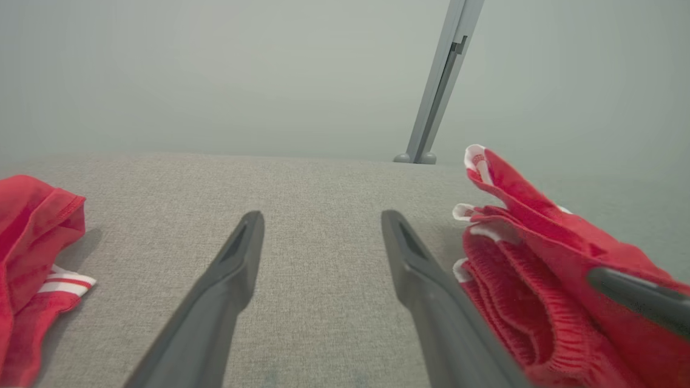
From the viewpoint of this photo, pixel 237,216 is 265 millimeters away.
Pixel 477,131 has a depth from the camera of 743 millimeters.
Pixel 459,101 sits 692 millimeters from the camera.
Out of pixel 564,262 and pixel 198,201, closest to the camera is pixel 564,262.
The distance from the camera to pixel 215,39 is 537 millimeters.
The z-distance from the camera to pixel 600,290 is 133 millimeters.
